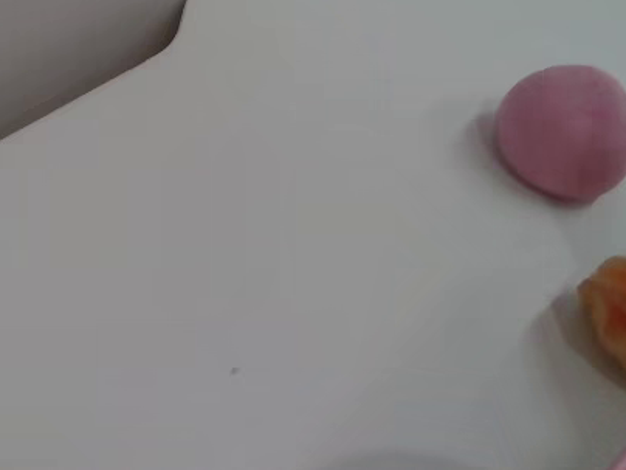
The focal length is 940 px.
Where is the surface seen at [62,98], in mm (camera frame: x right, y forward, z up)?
(-117, 440, 64)

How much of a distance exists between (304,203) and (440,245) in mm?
63

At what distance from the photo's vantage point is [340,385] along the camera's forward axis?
0.353 metres

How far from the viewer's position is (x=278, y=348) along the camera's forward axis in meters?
0.356

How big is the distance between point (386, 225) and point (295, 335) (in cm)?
7.7

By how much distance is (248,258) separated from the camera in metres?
0.379

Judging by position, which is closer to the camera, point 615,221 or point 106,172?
point 106,172

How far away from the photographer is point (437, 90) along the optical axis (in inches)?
18.95

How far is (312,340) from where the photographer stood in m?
0.363

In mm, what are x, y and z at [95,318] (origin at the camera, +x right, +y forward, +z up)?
(-79, 341, -30)

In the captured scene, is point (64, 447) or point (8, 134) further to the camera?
point (8, 134)

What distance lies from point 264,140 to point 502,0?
203 millimetres

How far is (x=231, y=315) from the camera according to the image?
35.9cm

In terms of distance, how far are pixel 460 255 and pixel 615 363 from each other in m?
0.078

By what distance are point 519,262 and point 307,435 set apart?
5.48 inches

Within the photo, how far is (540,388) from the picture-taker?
14.95 inches

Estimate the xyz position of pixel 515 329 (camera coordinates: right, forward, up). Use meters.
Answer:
(0.084, 0.395, -0.039)

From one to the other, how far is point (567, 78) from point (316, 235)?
0.144 m

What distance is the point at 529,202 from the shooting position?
44.8 cm

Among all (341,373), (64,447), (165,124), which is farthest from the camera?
(165,124)

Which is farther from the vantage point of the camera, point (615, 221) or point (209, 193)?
point (615, 221)

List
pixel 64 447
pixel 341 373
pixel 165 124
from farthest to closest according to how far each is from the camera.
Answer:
1. pixel 165 124
2. pixel 341 373
3. pixel 64 447

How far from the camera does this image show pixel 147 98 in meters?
0.420
